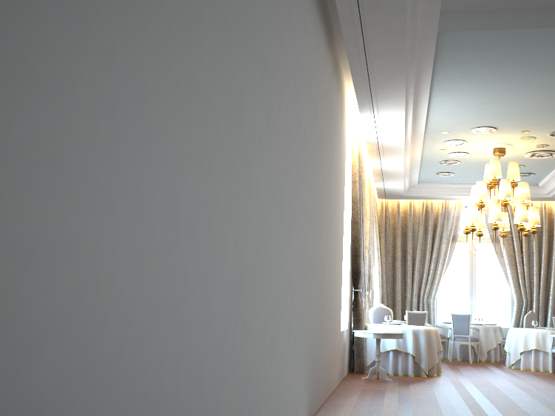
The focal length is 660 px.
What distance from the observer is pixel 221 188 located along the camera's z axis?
3268mm

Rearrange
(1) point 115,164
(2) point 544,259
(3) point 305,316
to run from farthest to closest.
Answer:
1. (2) point 544,259
2. (3) point 305,316
3. (1) point 115,164

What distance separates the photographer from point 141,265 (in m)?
2.28

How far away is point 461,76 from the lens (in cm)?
897

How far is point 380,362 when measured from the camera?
445 inches

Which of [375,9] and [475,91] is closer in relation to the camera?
[375,9]

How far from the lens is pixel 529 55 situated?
8.14m

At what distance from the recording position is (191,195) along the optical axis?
9.23ft

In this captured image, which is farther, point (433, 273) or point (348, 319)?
point (433, 273)

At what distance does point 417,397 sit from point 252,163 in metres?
5.78

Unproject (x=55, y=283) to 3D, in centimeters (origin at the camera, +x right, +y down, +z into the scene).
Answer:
(-58, 20, 171)

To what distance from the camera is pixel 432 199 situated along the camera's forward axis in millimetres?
17394

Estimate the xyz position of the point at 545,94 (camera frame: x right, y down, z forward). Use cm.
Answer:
(389, -165, 955)

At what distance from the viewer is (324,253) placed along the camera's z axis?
767 cm

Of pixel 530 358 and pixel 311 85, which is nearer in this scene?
pixel 311 85

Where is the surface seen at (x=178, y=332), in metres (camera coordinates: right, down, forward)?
(-0.40, 0.51, 2.67)

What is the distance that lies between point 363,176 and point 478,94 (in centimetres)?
302

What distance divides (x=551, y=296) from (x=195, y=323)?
15.6 meters

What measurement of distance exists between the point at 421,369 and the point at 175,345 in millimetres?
9381

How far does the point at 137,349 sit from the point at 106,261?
41cm

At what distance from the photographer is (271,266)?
456 centimetres

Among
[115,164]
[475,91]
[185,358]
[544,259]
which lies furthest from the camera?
[544,259]

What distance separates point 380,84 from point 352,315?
4.83 m
